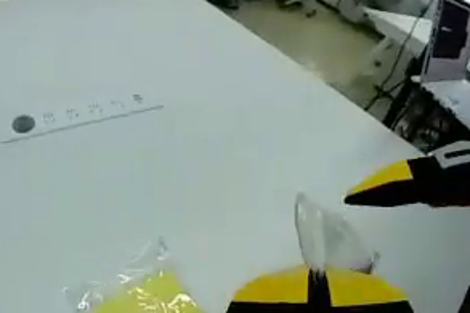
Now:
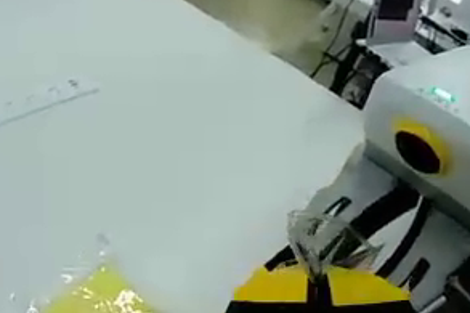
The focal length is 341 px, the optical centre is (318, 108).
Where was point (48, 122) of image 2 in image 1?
[111, 132]
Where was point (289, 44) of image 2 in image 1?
[342, 76]
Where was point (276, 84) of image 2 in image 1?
[333, 115]
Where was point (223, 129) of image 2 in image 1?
[282, 154]
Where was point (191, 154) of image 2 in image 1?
[250, 175]
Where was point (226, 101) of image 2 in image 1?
[285, 128]
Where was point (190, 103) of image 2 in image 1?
[250, 127]
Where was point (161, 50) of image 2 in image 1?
[223, 74]
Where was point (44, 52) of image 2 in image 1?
[107, 64]
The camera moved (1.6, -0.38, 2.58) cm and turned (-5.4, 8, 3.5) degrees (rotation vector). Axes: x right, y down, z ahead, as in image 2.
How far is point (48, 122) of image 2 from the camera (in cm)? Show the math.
Same point in image 1: (111, 132)
Lens distortion: too large to triangulate
Estimated depth: about 36.9 cm
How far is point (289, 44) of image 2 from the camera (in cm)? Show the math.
Same point in image 1: (342, 76)
Lens distortion: small
Corrected for the turn = (342, 76) rotated by (5.4, -8, -3.5) degrees = (291, 43)
Parallax in x = 291 - 289 = 2 px, too small to triangulate
Estimated depth: about 306.9 cm
